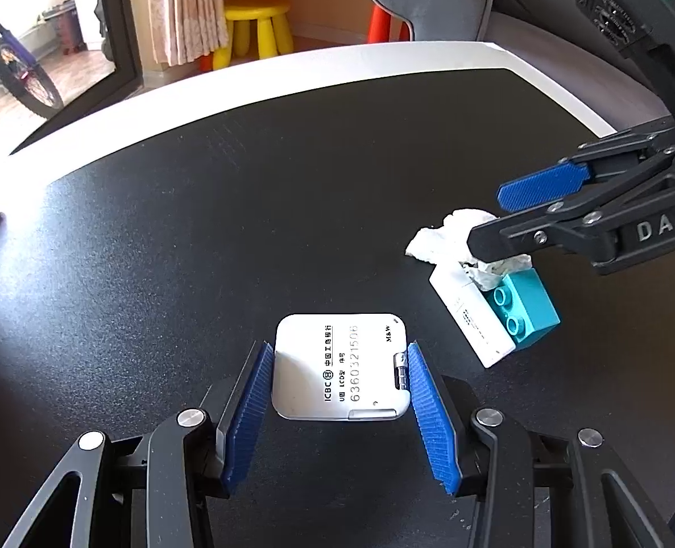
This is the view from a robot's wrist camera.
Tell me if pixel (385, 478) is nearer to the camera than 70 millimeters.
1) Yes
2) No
2)
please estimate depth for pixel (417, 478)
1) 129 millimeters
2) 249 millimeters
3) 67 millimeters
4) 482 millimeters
1)
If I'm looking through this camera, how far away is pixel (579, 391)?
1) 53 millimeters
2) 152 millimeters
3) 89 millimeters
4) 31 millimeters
2)
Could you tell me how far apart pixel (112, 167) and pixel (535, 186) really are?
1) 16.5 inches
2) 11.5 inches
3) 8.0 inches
2)
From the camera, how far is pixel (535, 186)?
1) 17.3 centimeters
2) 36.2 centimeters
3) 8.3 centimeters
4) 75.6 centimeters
1)
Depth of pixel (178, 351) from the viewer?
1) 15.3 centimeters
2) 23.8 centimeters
1)
